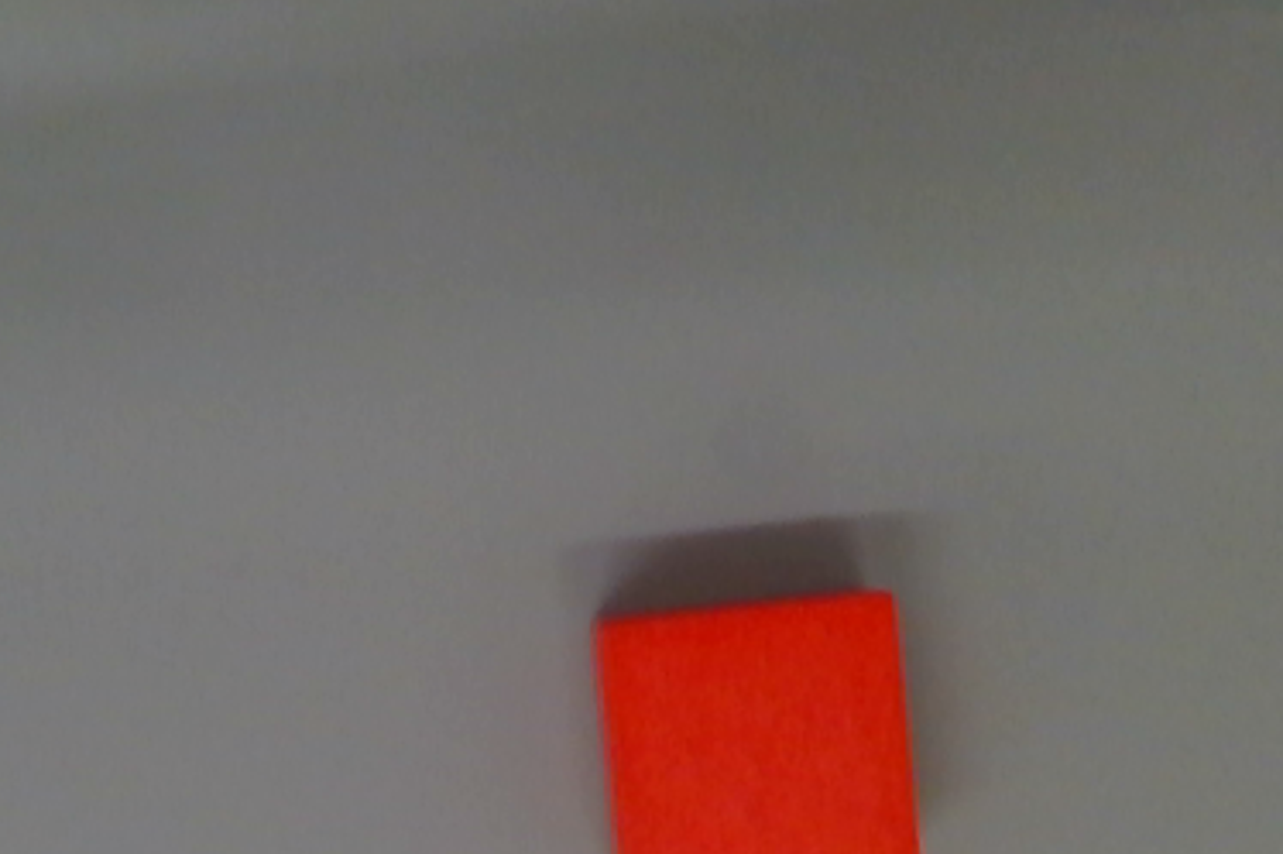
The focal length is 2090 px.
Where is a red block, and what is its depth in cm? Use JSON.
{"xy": [752, 718], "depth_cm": 31.8}
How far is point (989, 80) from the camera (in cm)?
33.6
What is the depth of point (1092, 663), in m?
0.34
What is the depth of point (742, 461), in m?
0.34
